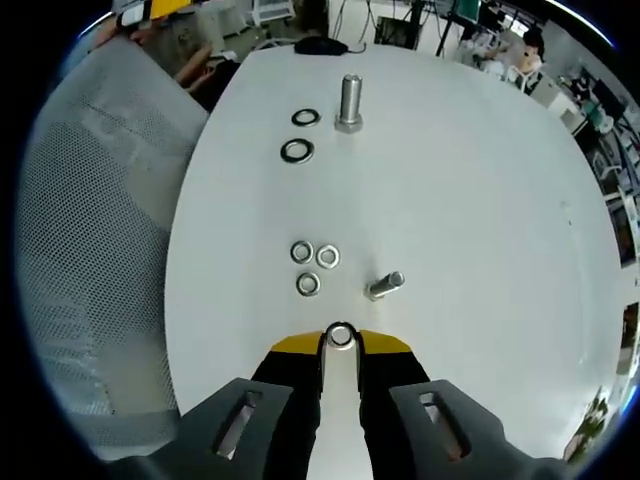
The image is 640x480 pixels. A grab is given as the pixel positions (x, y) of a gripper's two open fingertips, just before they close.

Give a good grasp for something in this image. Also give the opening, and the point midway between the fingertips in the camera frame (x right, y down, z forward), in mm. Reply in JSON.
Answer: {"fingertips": [[323, 104], [377, 101]], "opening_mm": 58, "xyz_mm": [17, -139, 184]}

